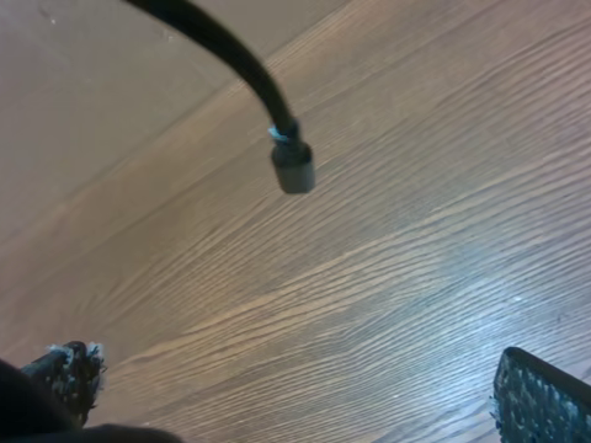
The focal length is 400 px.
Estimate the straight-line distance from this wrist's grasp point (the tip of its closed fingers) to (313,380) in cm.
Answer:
29.8

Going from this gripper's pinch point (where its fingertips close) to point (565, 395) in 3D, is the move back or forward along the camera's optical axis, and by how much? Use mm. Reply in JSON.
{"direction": "back", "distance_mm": 24}

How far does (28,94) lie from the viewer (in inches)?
23.64

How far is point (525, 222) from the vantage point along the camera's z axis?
0.33m

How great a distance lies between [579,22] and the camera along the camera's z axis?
0.38 metres

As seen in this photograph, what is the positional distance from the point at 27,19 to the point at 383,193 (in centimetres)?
51.1

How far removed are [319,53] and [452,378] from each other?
45.0 centimetres

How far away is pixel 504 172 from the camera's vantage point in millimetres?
360

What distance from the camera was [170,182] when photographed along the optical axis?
61.3cm

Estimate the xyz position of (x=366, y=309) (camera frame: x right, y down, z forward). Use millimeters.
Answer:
(66, 82, 373)

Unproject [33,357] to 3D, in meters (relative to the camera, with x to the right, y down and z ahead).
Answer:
(-0.394, 0.205, 0.606)

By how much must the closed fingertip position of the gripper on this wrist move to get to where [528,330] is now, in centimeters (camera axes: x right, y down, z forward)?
(17.7, 4.9, 20.6)

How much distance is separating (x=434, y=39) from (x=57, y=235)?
690 millimetres

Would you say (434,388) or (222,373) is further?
(222,373)

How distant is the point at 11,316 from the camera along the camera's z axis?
0.69 meters

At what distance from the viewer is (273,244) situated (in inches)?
18.18

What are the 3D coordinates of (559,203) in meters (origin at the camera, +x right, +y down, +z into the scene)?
(0.220, -0.015, 0.326)

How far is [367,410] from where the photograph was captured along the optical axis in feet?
1.10

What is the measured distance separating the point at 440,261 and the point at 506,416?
0.919 feet

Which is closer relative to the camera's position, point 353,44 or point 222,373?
point 222,373

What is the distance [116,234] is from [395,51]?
1.600 feet

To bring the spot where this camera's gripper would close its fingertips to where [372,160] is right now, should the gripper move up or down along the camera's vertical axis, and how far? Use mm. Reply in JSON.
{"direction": "up", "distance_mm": 102}

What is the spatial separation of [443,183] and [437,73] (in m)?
0.14

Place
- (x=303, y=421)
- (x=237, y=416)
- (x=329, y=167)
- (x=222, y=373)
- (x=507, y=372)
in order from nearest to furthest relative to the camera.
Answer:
(x=507, y=372) < (x=303, y=421) < (x=237, y=416) < (x=222, y=373) < (x=329, y=167)

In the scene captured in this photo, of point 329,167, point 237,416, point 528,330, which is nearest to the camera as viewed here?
point 528,330

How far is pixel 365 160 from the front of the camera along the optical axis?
446 mm
